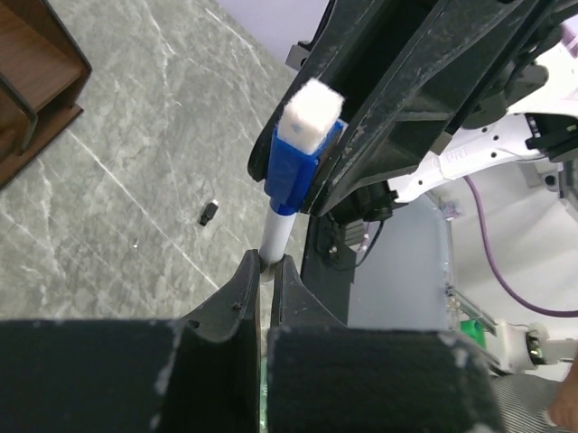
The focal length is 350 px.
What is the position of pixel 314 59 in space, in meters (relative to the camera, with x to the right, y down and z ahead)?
(0.007, -0.041, 0.090)

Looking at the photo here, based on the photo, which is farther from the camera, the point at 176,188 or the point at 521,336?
the point at 521,336

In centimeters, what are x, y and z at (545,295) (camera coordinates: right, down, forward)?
(114.2, 34.0, 154.7)

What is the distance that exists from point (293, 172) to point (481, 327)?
3.735ft

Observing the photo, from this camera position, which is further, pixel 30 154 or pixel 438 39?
pixel 30 154

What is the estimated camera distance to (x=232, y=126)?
0.56 metres

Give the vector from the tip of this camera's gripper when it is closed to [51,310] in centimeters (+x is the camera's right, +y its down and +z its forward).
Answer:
(-21.5, 6.8, 17.8)

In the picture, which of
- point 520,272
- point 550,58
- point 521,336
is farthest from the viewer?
point 520,272

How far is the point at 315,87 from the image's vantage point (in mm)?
68

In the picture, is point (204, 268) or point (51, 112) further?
point (204, 268)

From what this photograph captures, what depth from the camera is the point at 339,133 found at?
7.9 cm

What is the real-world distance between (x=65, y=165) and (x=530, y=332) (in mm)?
1186

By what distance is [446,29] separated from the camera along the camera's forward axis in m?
0.09

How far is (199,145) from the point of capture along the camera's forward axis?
1.658ft

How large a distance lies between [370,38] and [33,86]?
309 mm

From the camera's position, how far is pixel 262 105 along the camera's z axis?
63.1cm

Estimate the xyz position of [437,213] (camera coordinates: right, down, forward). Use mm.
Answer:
(448, -16, 1054)

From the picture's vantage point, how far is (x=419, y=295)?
82.7cm

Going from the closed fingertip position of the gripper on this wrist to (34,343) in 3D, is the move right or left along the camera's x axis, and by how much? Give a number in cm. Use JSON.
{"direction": "left", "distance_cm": 1.8}

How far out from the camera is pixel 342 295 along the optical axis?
62.0cm

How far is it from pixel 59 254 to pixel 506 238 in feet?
4.58

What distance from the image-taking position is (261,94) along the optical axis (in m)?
0.64

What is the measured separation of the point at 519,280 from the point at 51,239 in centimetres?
169.1

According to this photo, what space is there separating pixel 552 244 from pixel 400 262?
0.86 metres

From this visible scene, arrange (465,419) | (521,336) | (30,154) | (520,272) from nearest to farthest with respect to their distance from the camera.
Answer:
(465,419), (30,154), (521,336), (520,272)

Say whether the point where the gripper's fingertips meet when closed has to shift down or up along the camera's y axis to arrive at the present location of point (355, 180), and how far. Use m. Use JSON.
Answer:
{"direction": "up", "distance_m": 0.029}

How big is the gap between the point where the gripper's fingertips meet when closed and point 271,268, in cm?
2.2
